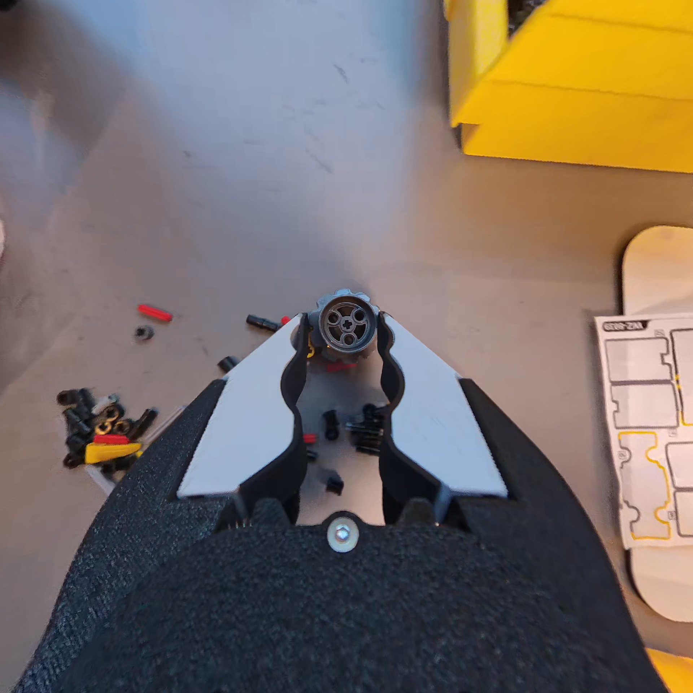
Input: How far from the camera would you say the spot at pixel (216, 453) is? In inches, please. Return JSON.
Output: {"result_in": 2.8}
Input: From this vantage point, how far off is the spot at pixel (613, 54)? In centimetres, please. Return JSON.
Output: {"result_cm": 11.1}
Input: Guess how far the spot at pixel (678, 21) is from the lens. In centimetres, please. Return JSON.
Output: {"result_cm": 9.9}
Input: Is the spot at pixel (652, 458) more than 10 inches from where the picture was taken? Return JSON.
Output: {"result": false}
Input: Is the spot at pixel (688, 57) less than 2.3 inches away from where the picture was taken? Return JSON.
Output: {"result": false}
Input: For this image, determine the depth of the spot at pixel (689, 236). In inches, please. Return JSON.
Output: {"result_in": 7.1}
